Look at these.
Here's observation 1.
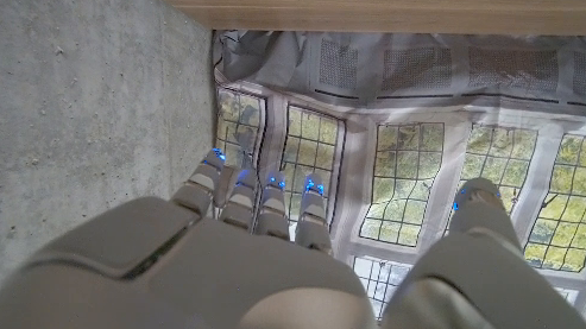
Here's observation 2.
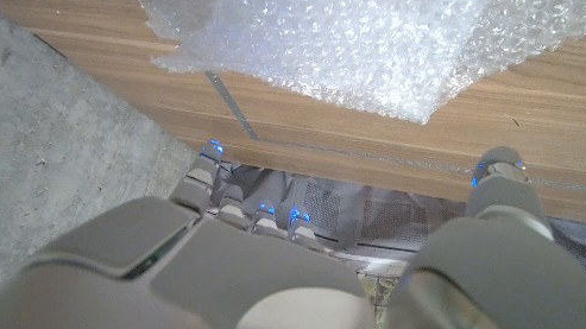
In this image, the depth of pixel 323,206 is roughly 29.5 in.
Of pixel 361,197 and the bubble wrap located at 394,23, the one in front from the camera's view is the bubble wrap located at 394,23.
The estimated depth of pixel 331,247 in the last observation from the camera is 28.2 in.
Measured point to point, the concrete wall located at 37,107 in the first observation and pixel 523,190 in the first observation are 38.5 in apart.
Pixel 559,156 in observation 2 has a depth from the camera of 13.9 in.
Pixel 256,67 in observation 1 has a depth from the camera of 29.6 in.
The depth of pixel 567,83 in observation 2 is 9.0 in.
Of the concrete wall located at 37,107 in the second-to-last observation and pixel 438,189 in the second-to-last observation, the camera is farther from pixel 438,189 in the second-to-last observation.
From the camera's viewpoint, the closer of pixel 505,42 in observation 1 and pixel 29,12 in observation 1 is pixel 29,12 in observation 1.
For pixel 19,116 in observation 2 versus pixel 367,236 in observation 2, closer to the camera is pixel 19,116 in observation 2.
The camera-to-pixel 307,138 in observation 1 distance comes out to 29.4 in.
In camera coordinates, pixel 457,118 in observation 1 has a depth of 25.7 in.
